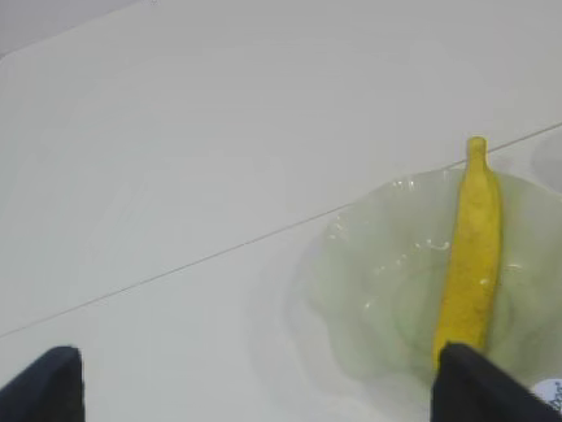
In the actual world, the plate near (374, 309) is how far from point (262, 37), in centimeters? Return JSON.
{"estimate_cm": 48.5}

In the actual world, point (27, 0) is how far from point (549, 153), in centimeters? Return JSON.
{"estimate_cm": 80.6}

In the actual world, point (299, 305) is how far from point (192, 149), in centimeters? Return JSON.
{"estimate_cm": 27.8}

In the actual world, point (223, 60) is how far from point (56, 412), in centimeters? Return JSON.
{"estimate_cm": 81.3}

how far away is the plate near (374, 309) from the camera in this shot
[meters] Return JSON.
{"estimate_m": 0.546}

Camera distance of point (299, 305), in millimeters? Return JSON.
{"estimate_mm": 577}

